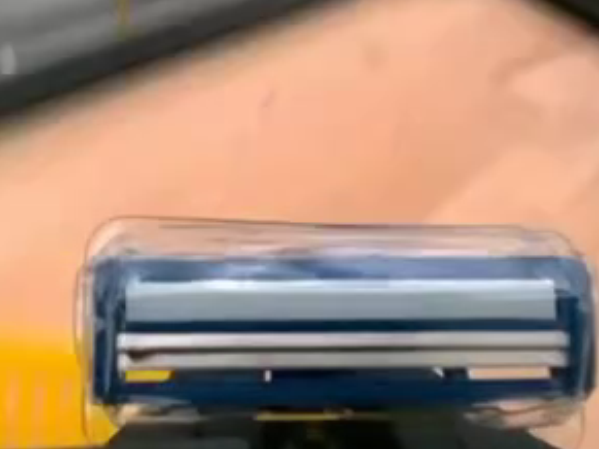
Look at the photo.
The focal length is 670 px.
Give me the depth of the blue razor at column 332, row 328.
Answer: 0.068m
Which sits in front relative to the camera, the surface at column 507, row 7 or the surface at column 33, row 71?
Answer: The surface at column 33, row 71
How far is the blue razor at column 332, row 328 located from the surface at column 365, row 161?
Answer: 0.287m
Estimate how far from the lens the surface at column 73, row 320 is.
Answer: 0.235m
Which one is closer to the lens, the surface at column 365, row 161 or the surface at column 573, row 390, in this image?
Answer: The surface at column 573, row 390
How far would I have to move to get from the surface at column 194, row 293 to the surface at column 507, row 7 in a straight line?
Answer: 0.534m
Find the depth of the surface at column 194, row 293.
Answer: 0.066m
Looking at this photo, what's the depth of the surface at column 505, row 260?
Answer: 0.071m
